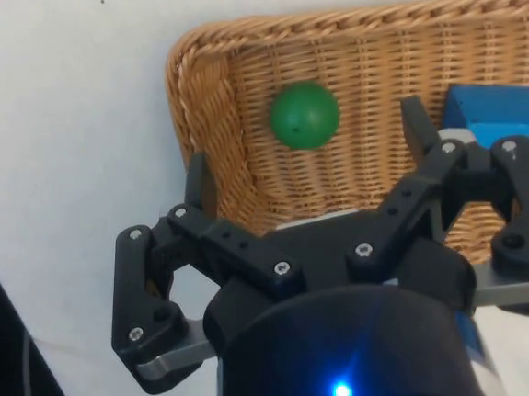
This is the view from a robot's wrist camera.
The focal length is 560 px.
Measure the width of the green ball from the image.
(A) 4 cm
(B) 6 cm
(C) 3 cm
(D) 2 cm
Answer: A
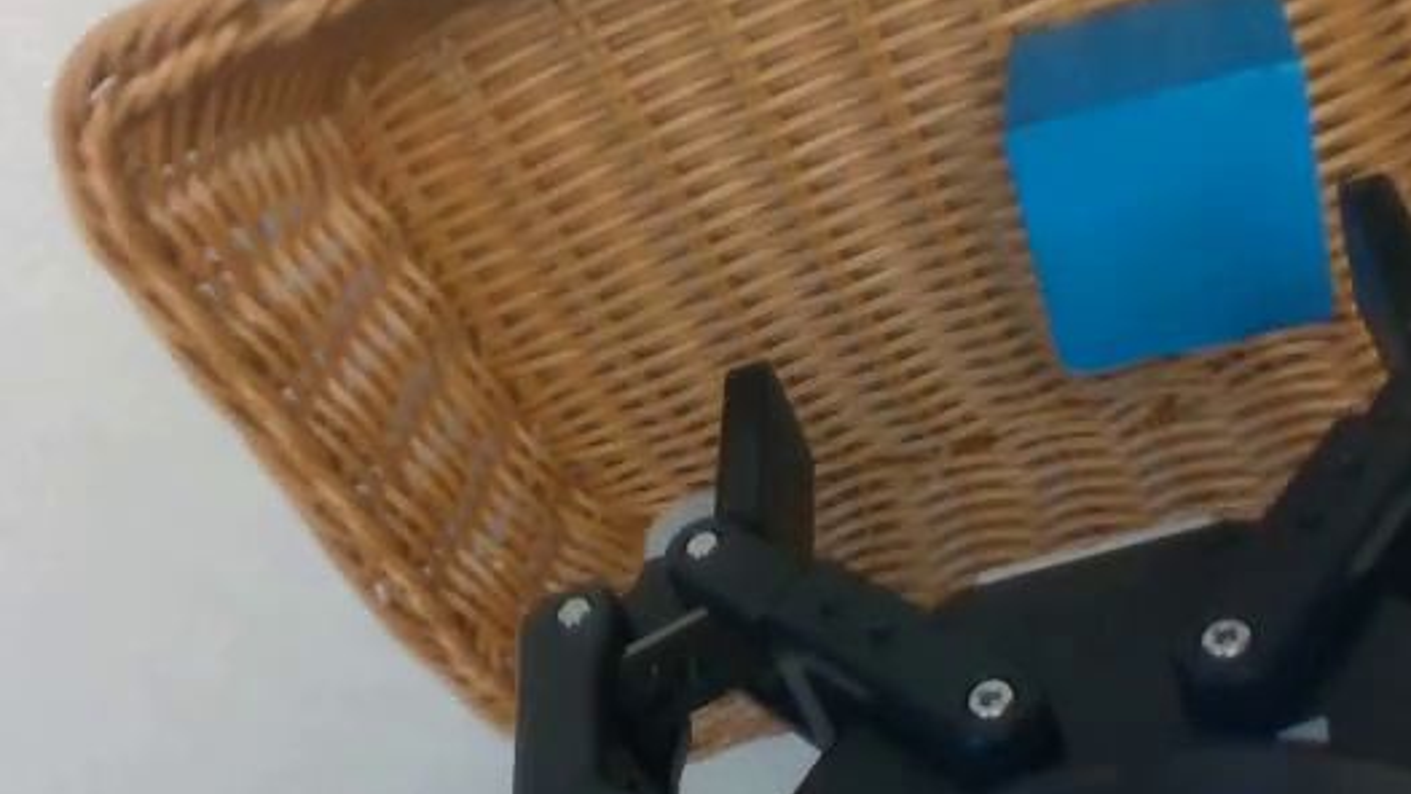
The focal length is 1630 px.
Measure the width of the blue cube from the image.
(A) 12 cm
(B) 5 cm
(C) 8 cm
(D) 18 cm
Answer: B
